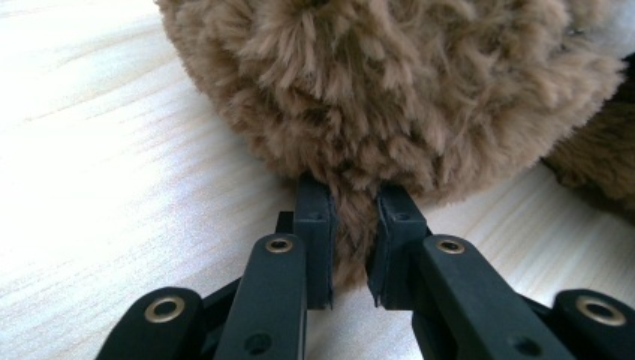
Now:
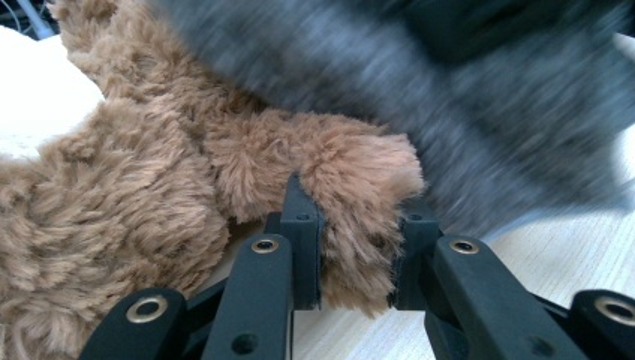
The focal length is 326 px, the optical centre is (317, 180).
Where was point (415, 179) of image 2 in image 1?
moved
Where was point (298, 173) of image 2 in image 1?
moved
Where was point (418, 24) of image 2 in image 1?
moved
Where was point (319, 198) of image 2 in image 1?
moved
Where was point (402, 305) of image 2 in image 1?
on the gripper
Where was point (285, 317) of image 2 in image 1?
on the gripper
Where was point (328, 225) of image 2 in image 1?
moved
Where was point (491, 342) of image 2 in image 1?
on the gripper
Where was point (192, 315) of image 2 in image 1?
on the gripper
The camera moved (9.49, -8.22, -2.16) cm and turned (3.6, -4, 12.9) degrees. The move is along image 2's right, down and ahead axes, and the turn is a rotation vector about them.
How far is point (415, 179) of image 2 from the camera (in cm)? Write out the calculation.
Match in image 1: it moved, so can't triangulate
Depth ≈ 8.3 cm
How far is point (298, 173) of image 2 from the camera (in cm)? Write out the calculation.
Match in image 1: it moved, so can't triangulate
Depth ≈ 9.2 cm
